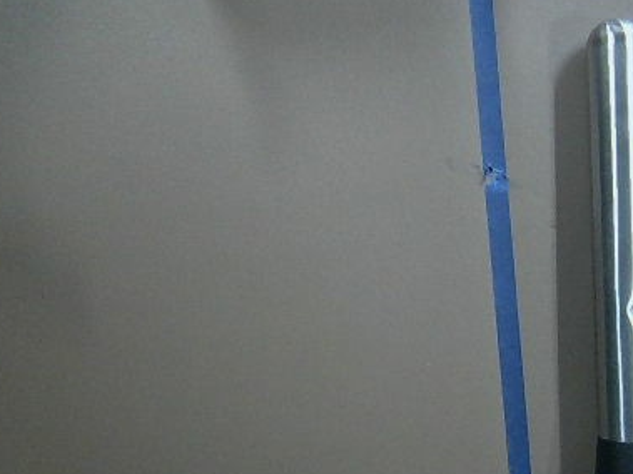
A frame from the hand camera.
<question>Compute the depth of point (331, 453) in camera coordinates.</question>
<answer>33.4 cm</answer>
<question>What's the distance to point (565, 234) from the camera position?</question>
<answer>32.6 cm</answer>
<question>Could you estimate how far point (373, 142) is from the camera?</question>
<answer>33.4 cm</answer>
